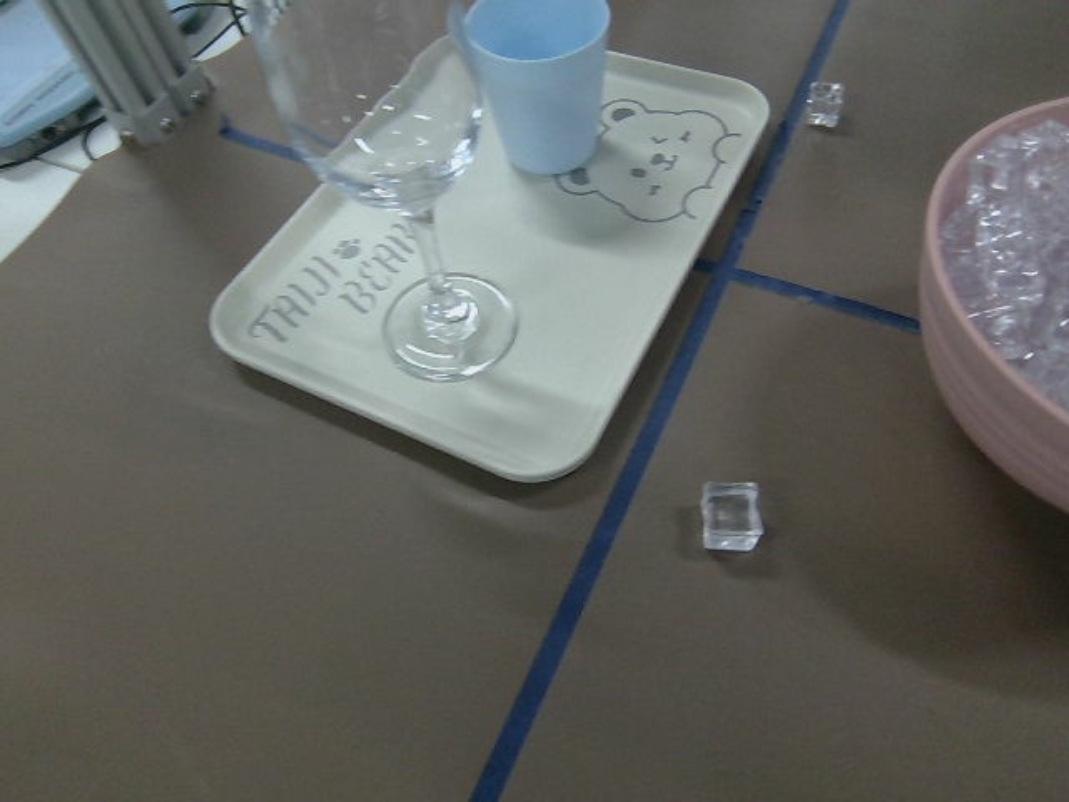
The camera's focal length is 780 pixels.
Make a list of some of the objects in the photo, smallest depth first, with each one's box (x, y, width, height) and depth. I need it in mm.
1. pink bowl: [920, 99, 149, 412]; 291 mm
2. clear plastic cube: [702, 481, 61, 70]; 355 mm
3. light blue cup: [464, 0, 146, 174]; 429 mm
4. white tray: [210, 53, 558, 428]; 451 mm
5. clear plastic cube: [805, 82, 40, 47]; 503 mm

